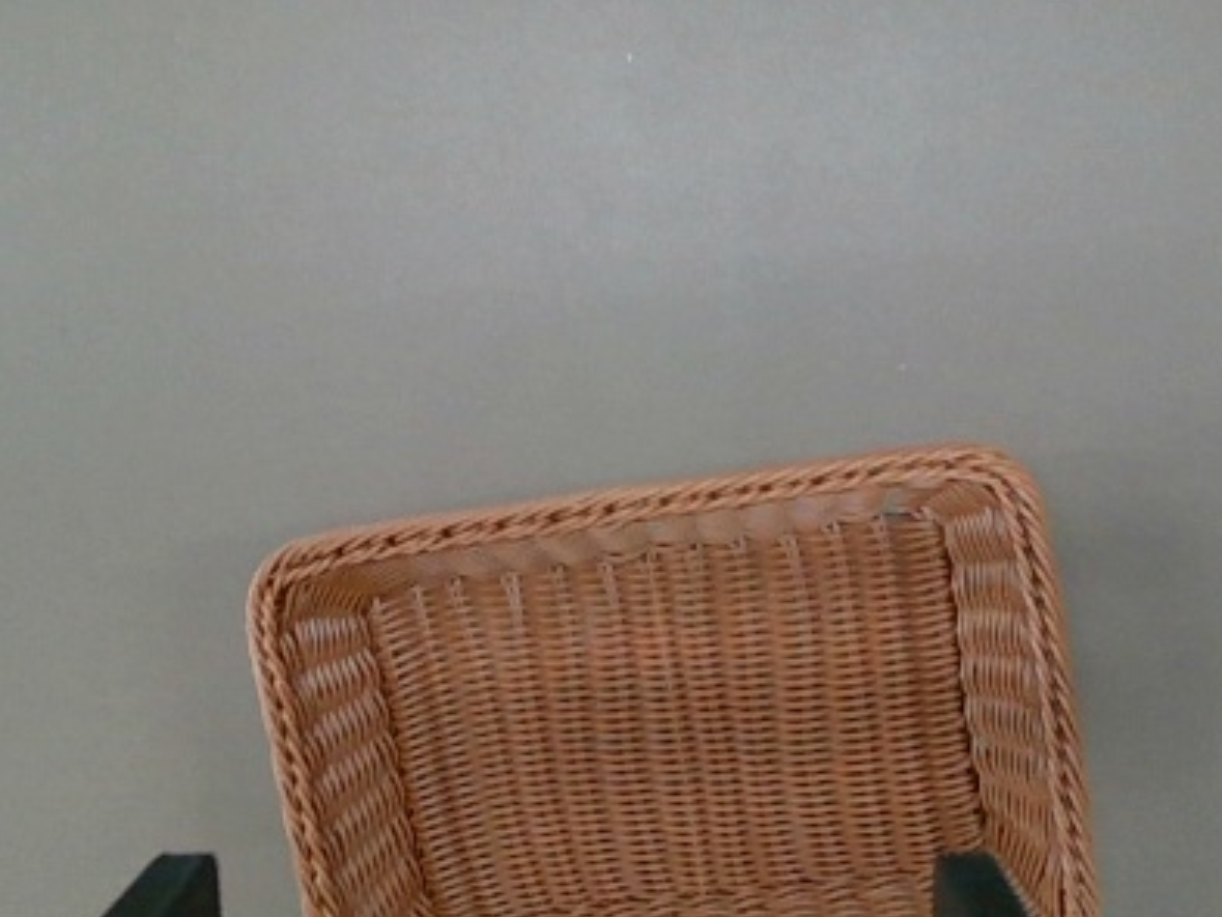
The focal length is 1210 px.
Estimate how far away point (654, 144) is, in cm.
54.9
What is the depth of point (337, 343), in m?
0.567
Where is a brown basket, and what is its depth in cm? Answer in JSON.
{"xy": [635, 753], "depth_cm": 57.2}
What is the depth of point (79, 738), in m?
0.595
